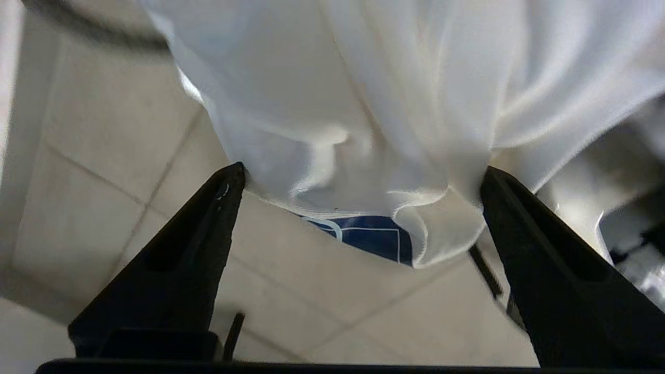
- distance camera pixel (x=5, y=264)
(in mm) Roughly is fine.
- 868 mm, roughly.
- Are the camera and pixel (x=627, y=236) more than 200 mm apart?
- yes
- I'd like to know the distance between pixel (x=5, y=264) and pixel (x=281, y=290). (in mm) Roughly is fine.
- approx 725 mm
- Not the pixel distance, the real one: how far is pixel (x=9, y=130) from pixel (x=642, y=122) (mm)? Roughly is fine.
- Best guess: 858 mm.
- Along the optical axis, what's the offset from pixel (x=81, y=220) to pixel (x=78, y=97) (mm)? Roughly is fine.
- Depth difference is -174 mm.
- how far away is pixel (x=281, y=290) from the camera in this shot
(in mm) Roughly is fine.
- The camera is 834 mm from pixel (x=281, y=290).
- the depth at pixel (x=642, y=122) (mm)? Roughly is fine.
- Roughly 281 mm.
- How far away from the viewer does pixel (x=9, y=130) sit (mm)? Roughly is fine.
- Roughly 567 mm from the viewpoint.
